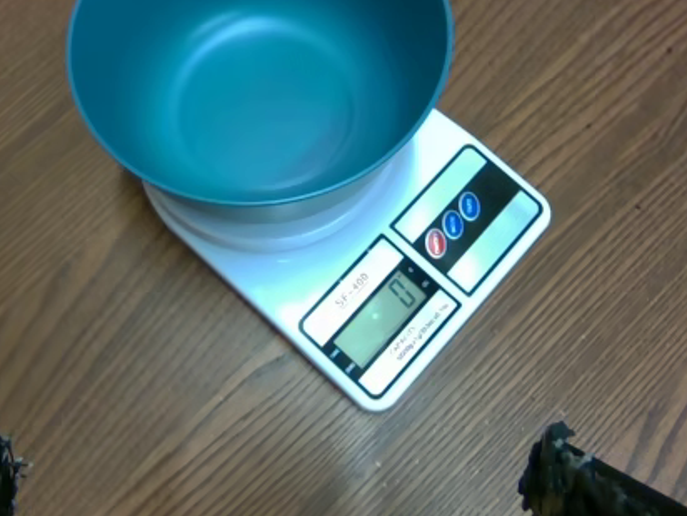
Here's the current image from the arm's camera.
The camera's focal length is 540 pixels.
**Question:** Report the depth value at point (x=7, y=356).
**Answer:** 28.0 cm

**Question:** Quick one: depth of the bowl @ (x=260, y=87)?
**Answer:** 29.6 cm

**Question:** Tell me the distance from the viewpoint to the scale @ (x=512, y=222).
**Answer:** 30.4 cm

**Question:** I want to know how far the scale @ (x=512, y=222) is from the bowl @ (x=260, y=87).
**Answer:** 15.5 cm

